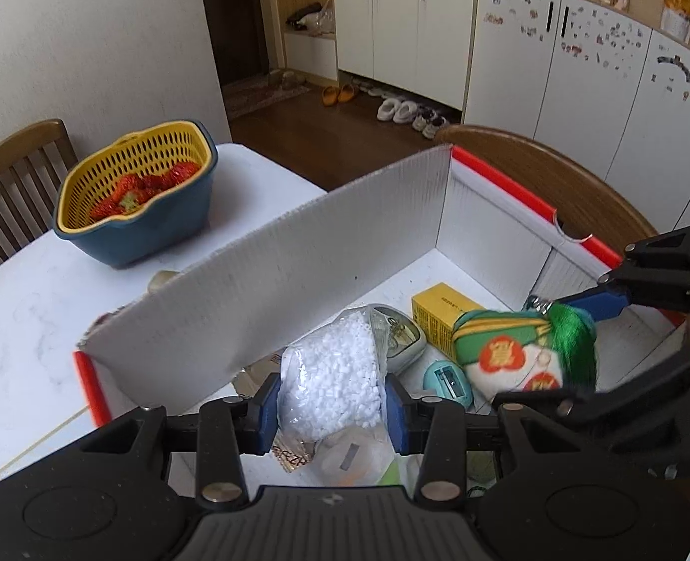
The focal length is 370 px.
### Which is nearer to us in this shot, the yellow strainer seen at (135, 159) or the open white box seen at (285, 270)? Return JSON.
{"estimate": "open white box"}

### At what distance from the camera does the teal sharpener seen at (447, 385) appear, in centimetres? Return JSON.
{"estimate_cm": 23.4}

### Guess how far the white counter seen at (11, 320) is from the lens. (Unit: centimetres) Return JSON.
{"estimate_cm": 29.8}

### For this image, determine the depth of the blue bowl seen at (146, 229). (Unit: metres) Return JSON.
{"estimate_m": 0.301}

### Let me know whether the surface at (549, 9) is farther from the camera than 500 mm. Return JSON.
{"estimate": true}

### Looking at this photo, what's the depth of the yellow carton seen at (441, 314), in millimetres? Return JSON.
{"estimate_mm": 242}

